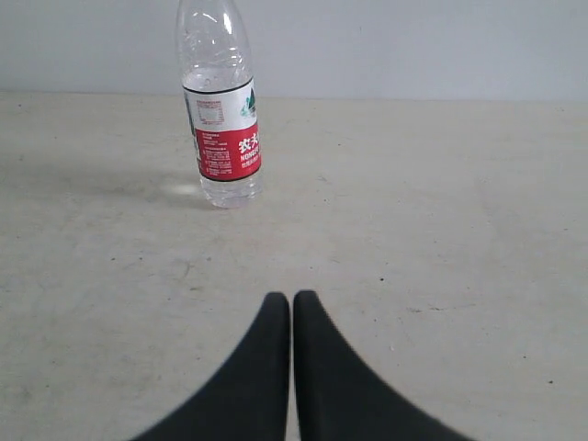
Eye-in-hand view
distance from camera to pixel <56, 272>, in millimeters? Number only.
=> 391
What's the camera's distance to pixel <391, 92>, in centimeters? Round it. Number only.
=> 64
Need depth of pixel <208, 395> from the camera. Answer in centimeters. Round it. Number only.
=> 7
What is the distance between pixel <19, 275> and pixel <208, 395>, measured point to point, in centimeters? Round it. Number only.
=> 39
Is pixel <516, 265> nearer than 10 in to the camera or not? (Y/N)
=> N.
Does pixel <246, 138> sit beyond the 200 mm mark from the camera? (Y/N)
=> Y.
